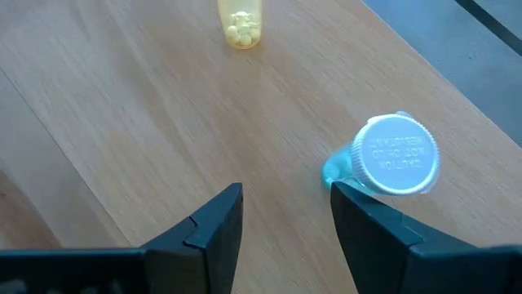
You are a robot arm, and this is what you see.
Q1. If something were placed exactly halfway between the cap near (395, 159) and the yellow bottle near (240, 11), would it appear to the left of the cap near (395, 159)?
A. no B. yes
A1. B

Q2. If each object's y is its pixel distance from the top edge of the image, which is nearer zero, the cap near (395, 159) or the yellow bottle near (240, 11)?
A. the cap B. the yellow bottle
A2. B

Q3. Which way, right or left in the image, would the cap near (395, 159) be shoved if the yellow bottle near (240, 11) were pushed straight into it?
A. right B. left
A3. A

